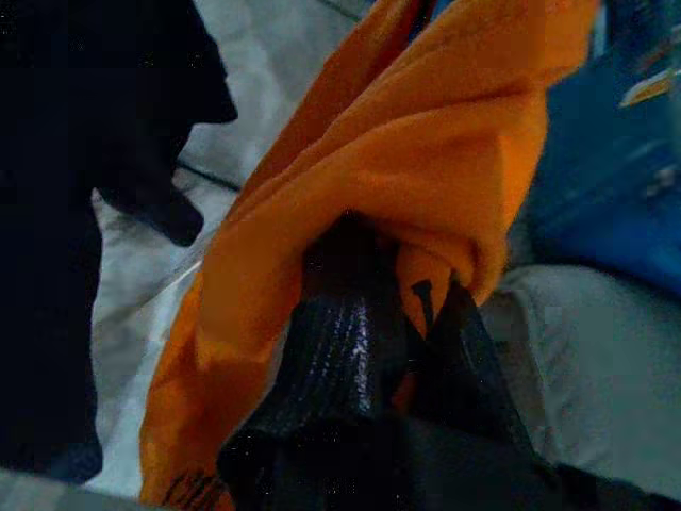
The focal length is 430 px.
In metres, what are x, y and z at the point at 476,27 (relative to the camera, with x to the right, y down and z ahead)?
(0.021, -0.034, 0.066)

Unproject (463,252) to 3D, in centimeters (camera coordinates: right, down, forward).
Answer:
(2.0, 0.0, 7.0)

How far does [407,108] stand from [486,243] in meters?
0.026

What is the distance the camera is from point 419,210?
6.8 cm

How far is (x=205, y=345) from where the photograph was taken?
0.099 metres

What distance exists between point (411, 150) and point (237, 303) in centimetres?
4.7

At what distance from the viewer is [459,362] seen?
6.4cm

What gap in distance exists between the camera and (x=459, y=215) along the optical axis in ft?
0.222

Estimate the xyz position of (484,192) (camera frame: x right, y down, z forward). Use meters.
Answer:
(0.022, -0.009, 0.067)

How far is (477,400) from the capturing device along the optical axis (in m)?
0.061

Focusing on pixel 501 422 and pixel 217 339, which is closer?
pixel 501 422

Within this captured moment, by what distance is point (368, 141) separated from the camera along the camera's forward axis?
6.8 cm

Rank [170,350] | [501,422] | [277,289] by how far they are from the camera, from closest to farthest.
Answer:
1. [501,422]
2. [277,289]
3. [170,350]

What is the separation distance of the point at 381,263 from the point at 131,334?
2.783ft

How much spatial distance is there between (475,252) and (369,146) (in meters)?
0.025

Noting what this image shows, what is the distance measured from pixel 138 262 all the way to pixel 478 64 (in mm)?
904

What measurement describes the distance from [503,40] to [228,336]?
77 mm

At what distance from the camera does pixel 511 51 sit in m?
0.064

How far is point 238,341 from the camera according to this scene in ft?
0.309

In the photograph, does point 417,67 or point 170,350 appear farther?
point 170,350

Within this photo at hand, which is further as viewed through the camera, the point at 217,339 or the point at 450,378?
the point at 217,339

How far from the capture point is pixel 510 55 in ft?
0.211

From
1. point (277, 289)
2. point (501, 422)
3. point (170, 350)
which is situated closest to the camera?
point (501, 422)
